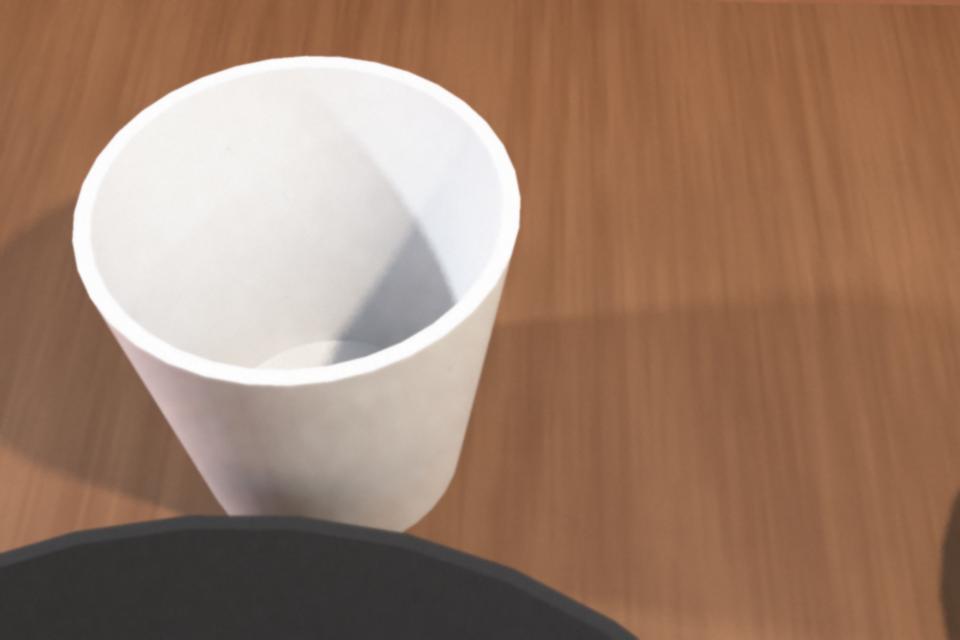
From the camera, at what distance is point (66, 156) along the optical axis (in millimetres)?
406

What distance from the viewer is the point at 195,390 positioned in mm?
268

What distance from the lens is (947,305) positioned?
0.371 meters

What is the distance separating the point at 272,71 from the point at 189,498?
9.8cm

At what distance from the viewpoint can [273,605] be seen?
286mm

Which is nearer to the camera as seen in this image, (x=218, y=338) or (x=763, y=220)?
(x=218, y=338)

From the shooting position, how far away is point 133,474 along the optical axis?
1.121ft

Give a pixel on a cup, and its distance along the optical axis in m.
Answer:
[306, 274], 0.346 m

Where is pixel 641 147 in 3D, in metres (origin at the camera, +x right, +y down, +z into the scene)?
(0.044, -0.047, 0.406)

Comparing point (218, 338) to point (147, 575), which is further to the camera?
point (218, 338)

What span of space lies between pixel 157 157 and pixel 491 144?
0.225 feet

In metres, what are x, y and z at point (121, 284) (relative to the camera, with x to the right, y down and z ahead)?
(-0.070, -0.007, 0.294)

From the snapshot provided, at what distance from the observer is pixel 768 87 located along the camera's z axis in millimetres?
421

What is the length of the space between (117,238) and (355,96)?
57 millimetres

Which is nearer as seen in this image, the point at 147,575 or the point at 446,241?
the point at 147,575

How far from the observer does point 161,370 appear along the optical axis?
0.268m

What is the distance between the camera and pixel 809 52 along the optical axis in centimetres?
43.0

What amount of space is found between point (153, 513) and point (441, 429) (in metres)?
0.076
